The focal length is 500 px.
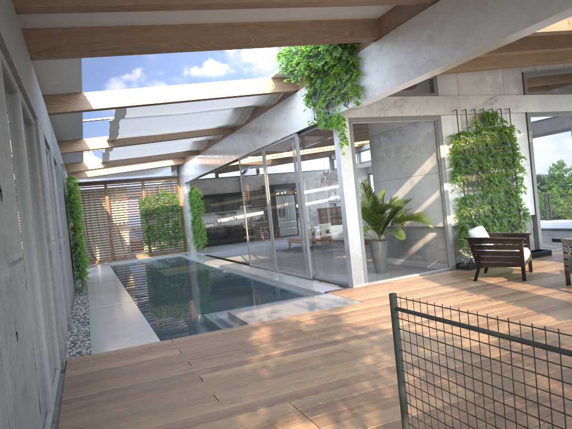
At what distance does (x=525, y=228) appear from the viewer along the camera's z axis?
29.2 ft

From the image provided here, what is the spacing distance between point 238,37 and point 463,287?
443 cm

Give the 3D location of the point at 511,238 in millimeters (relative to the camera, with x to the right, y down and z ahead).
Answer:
(3153, 331, 6913)

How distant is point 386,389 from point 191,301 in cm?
550

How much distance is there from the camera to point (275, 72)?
333 inches

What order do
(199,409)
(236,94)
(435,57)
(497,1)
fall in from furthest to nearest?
(236,94) → (435,57) → (497,1) → (199,409)

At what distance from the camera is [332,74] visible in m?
7.32

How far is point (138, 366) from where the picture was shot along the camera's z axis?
15.3ft

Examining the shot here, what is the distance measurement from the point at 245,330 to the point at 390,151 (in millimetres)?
4047

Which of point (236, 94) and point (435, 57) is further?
point (236, 94)

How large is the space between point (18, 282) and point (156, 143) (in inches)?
439

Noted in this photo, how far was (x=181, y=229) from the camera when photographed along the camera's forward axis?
20.3 meters

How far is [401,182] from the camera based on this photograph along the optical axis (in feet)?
26.8

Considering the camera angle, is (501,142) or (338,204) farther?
(501,142)

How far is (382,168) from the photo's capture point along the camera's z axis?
804 cm

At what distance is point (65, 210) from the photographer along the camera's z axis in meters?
10.1

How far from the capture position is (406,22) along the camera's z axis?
5871 mm

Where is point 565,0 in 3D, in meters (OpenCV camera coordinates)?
(2.26, -1.73, 4.00)

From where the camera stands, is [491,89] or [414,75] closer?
[414,75]

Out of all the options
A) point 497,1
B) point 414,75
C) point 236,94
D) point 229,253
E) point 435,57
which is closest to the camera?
point 497,1

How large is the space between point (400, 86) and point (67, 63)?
4.13 m

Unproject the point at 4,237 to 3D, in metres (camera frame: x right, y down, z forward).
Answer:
(-1.20, 0.10, 2.11)

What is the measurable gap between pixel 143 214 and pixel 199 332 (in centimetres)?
1399
